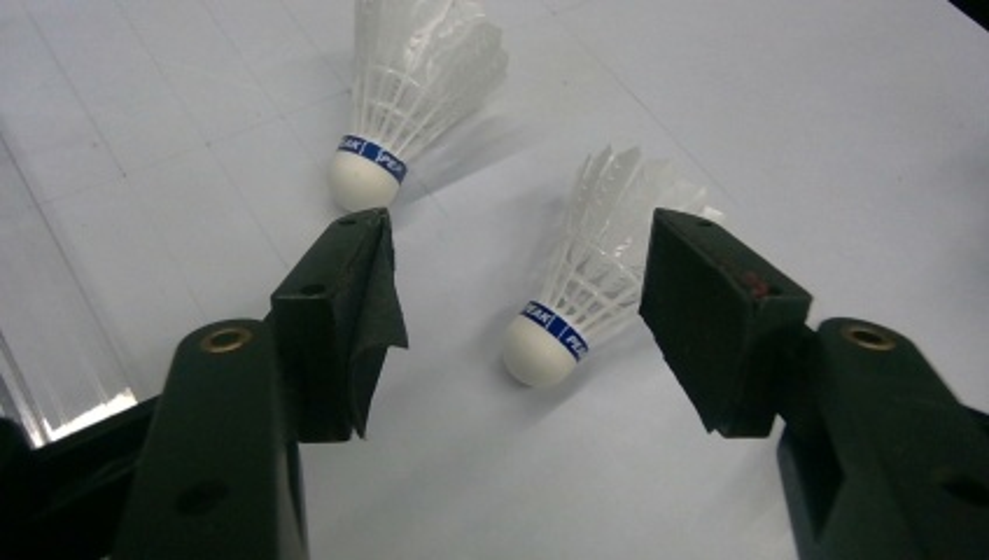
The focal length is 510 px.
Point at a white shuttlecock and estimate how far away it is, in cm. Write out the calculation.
Pixel: (586, 306)
Opposite edges: (504, 361), (670, 168)
Apparent size = √((670 − 504)² + (361 − 168)²) = 255 px
Physical size ≈ 8.0 cm
Depth = focal length × physical size ÷ apparent size = 510 × 8.0 ÷ 255 = 16.0 cm
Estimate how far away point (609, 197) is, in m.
0.161
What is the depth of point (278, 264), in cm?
18.0
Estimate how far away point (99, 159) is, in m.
0.183
